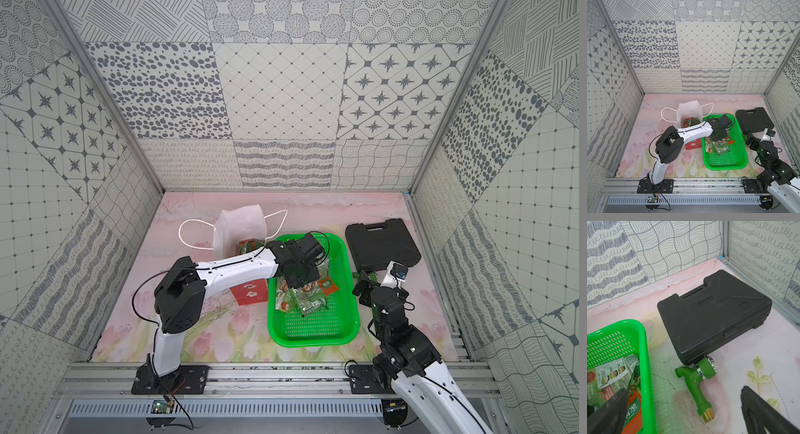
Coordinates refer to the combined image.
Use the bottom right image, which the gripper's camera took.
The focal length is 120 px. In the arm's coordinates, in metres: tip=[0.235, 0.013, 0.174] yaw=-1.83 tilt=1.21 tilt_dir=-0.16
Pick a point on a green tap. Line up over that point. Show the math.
Green tap: pixel (698, 387)
Going straight down, the gripper lands at: (704, 417)
Gap right in the picture ≈ -0.007 m
Gap up in the picture ≈ 0.045 m
Picture right, in the arm's axes = (cos(yaw), sin(yaw)) = (cos(-1.83), sin(-1.83)) = (-0.256, -0.967)
Picture up, in the arm's axes = (-sin(yaw), cos(yaw)) = (0.967, -0.256)
Move = gap right × picture right + gap up × picture up = -0.007 × (-0.256, -0.967) + 0.045 × (0.967, -0.256) = (0.045, -0.005) m
Target = tip + move = (0.235, 0.013) + (0.045, -0.005) = (0.280, 0.008) m
Distance to move = √(0.045² + (-0.005)²) = 0.045 m
Lined up before moving (within 0.02 m)? 0.045 ≥ 0.02, so no
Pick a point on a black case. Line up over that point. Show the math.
Black case: pixel (713, 317)
Going straight down, the gripper lands at: (704, 417)
Gap right in the picture ≈ 0.044 m
Gap up in the picture ≈ 0.163 m
Picture right, in the arm's axes = (cos(yaw), sin(yaw)) = (cos(-1.83), sin(-1.83)) = (-0.256, -0.967)
Picture up, in the arm's axes = (-sin(yaw), cos(yaw)) = (0.967, -0.256)
Move = gap right × picture right + gap up × picture up = 0.044 × (-0.256, -0.967) + 0.163 × (0.967, -0.256) = (0.146, -0.084) m
Target = tip + move = (0.235, 0.013) + (0.146, -0.084) = (0.381, -0.071) m
Distance to move = √(0.146² + (-0.084)²) = 0.168 m
Lined up before moving (within 0.02 m)? 0.168 ≥ 0.02, so no
